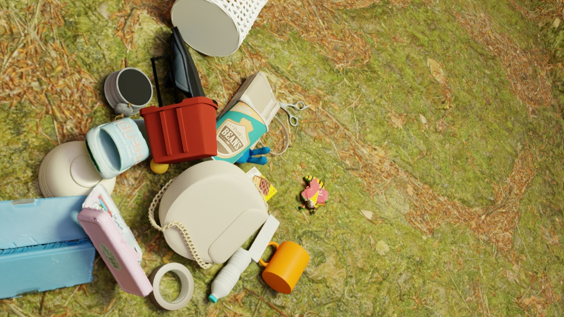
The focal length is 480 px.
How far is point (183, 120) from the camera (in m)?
0.91
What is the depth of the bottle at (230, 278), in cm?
107.3
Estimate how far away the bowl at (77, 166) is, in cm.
94.3
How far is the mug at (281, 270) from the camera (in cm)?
114.7
